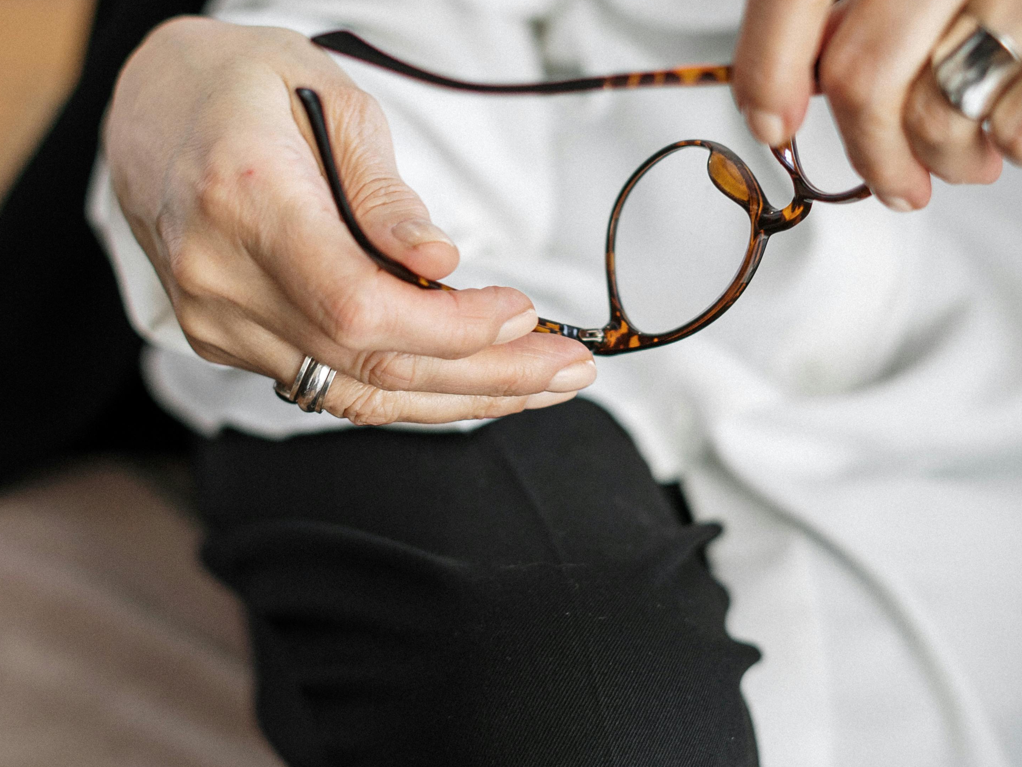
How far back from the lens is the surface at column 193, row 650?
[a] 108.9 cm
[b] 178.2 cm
a
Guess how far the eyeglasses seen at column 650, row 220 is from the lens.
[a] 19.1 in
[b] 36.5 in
b
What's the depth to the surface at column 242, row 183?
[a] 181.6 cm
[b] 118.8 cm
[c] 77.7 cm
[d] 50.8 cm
c
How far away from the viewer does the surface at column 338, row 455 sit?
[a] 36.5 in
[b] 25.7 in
a
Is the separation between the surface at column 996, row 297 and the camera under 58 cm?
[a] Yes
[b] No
b
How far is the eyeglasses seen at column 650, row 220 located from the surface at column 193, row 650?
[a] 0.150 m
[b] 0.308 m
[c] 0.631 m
b
